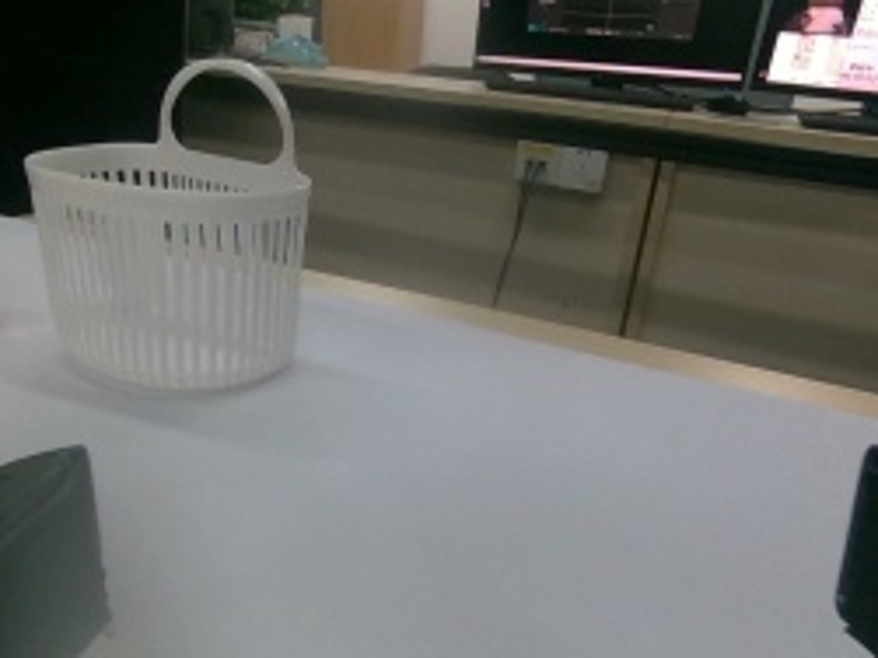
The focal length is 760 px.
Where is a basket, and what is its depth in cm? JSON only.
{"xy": [169, 218], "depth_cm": 31.0}
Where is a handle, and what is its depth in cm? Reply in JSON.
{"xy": [215, 64], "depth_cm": 36.5}
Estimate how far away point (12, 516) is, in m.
0.070
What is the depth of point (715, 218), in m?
1.410
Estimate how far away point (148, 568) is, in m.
0.243
